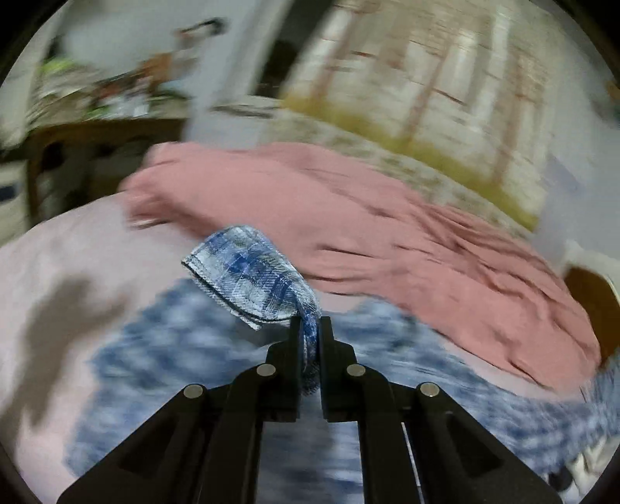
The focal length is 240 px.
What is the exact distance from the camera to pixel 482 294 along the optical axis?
43.5cm

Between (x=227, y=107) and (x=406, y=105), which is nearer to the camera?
(x=406, y=105)

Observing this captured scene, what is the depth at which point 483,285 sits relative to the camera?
1.655 ft

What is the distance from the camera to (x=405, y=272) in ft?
1.628

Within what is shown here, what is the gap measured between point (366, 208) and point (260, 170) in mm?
251

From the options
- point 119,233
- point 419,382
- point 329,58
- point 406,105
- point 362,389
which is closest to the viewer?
point 362,389

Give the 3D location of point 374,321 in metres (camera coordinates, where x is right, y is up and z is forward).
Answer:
(0.110, -0.099, 0.380)

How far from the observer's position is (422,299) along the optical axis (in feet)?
1.538

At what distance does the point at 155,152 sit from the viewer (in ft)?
1.491

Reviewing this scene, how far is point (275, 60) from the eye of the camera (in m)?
1.013

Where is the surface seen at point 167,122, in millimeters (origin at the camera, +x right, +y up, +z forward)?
(-742, 727, 930)

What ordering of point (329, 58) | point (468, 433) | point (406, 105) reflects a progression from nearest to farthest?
point (468, 433), point (329, 58), point (406, 105)

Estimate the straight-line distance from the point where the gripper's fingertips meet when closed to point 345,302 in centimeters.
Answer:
33.6

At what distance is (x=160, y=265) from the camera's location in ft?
1.194

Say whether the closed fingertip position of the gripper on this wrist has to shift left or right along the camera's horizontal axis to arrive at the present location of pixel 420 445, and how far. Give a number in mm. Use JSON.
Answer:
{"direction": "right", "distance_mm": 34}

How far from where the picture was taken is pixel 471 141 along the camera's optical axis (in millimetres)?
710

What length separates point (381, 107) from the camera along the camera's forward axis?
0.849 meters

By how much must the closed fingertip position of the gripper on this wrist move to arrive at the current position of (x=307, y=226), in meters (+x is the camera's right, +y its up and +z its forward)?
(-0.003, 0.101, 0.305)

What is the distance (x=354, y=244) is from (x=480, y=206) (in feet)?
2.694

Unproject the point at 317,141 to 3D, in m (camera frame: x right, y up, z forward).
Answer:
(0.034, 0.470, 0.853)

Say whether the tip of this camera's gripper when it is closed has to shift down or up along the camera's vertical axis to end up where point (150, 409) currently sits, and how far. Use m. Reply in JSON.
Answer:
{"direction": "down", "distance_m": 0.105}

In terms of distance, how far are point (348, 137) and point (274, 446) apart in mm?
990

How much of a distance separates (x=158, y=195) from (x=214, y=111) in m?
0.959

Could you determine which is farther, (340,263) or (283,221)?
(340,263)

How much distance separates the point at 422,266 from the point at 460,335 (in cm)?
17.8

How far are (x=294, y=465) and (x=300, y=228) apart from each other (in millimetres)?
366

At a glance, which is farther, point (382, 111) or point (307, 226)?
point (382, 111)
